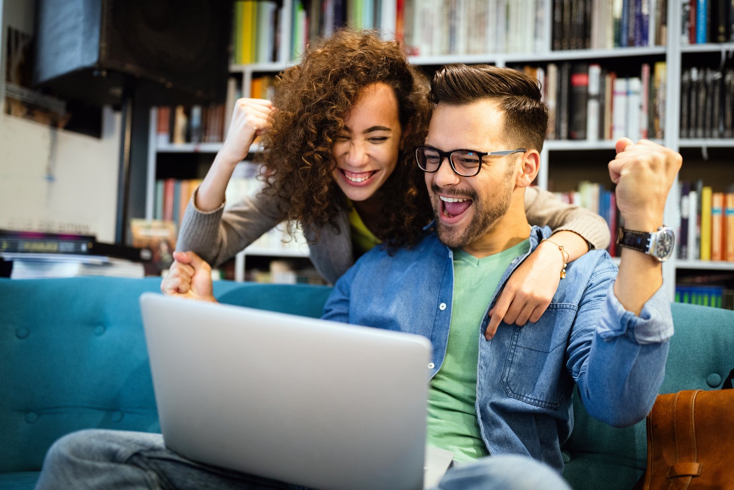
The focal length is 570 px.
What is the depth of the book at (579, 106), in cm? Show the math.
Edges: (579, 64), (577, 139)
Real span ≈ 30.8 cm
Span in the image = √((579 - 577)² + (139 - 64)²) = 75 px
Distance = focal length × real span / span in the image = 570 × 30.8 / 75 = 234.1 cm
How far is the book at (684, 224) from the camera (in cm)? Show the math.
Edges: (685, 182), (681, 258)
Real span ≈ 30.1 cm
Span in the image = √((685 - 681)² + (258 - 182)²) = 76 px
Distance = focal length × real span / span in the image = 570 × 30.1 / 76 = 225.8 cm
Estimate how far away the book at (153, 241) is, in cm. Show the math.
Edges: (153, 219), (153, 274)
Real span ≈ 23.2 cm
Span in the image = 274 - 219 = 55 px
Distance = focal length × real span / span in the image = 570 × 23.2 / 55 = 240.4 cm
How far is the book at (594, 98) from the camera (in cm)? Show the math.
Edges: (594, 64), (592, 140)
Real span ≈ 31.1 cm
Span in the image = √((594 - 592)² + (140 - 64)²) = 76 px
Distance = focal length × real span / span in the image = 570 × 31.1 / 76 = 233.2 cm
